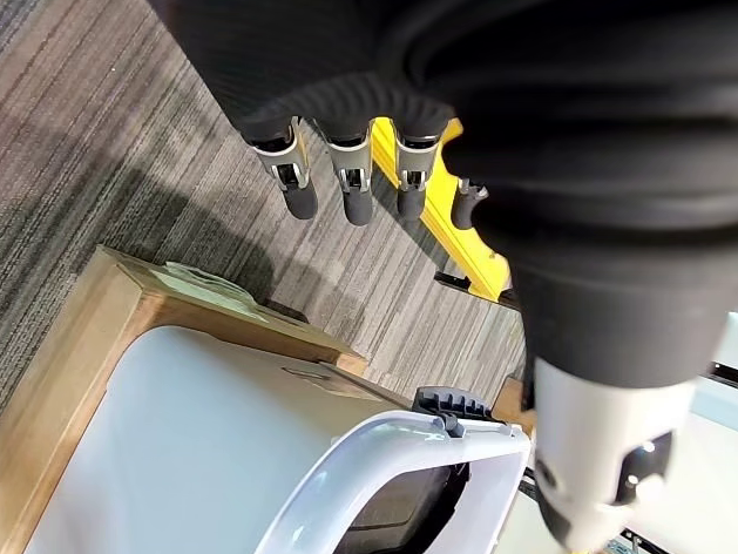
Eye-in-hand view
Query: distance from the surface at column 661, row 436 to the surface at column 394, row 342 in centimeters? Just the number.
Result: 90.9
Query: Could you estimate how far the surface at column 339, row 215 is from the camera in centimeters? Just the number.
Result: 72.5
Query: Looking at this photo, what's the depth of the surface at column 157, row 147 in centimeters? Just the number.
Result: 48.0
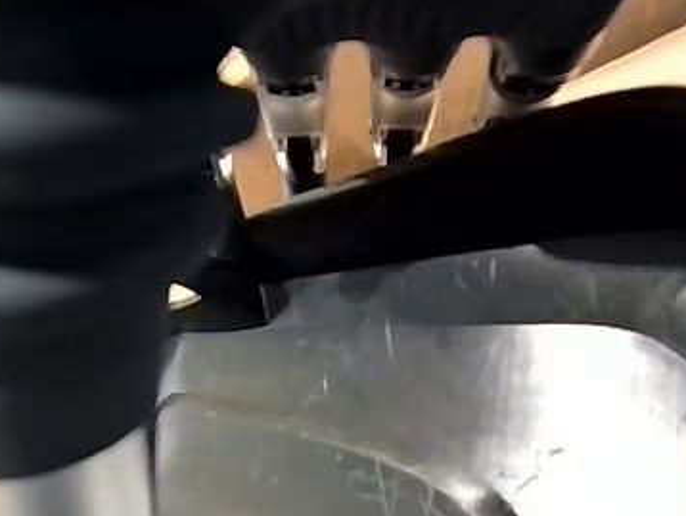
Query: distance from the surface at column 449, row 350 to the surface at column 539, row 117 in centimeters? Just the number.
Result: 5.7
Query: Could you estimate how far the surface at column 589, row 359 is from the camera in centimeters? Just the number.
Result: 12.1
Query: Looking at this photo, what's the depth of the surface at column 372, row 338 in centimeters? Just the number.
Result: 15.8
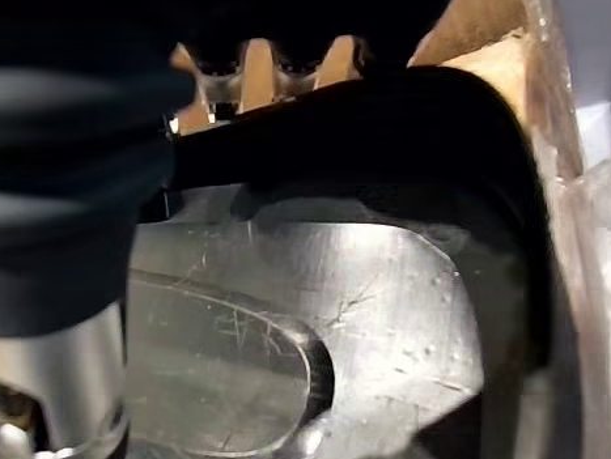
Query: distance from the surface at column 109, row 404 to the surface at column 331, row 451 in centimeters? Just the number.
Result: 7.1
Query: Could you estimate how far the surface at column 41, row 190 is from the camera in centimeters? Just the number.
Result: 4.6
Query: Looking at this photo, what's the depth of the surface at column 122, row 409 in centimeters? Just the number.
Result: 7.5
